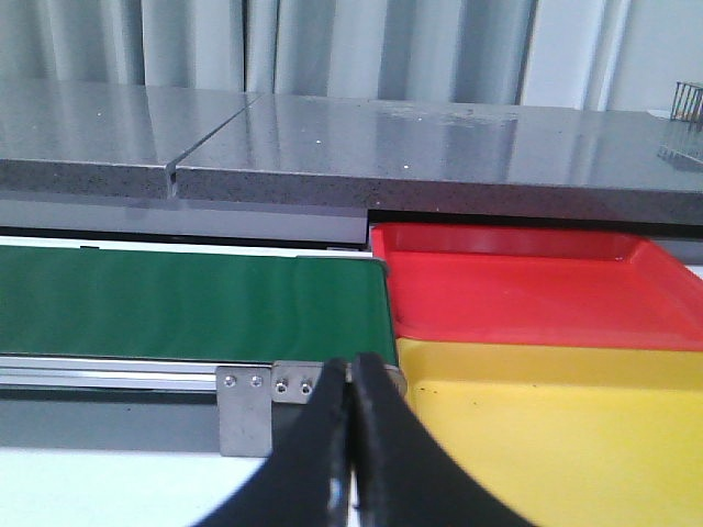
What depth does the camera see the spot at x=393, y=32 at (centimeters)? 115.3cm
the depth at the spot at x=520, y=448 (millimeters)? 359mm
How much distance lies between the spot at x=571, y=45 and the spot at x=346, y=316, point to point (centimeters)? 99.6cm
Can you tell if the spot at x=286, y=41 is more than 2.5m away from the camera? No
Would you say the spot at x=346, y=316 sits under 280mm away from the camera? No
